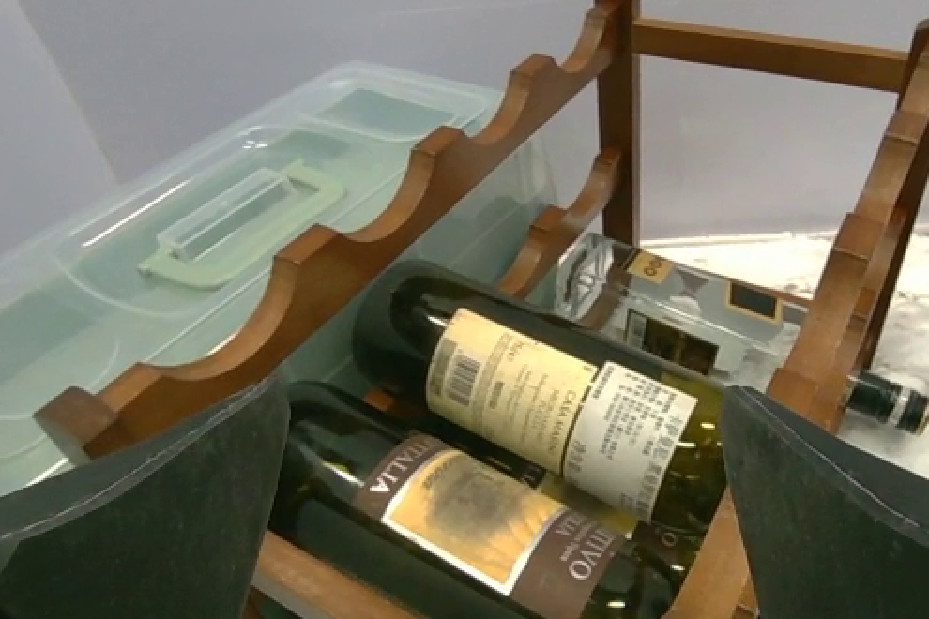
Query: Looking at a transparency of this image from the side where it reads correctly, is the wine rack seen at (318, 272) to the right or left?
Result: left
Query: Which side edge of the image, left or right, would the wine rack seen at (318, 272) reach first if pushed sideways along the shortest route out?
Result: left
